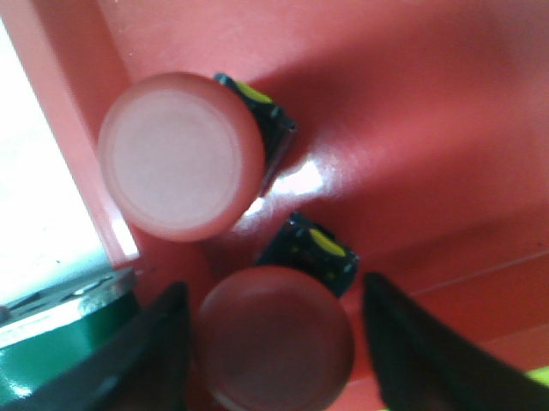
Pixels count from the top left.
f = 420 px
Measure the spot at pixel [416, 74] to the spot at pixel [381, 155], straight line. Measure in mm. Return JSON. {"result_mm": 32}
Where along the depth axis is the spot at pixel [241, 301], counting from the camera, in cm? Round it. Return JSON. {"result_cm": 10}
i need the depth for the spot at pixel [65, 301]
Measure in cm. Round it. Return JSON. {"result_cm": 12}
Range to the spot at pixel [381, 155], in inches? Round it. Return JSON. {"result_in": 6}
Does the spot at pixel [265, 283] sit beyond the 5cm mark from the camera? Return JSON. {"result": true}
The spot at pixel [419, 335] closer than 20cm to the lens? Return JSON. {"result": true}
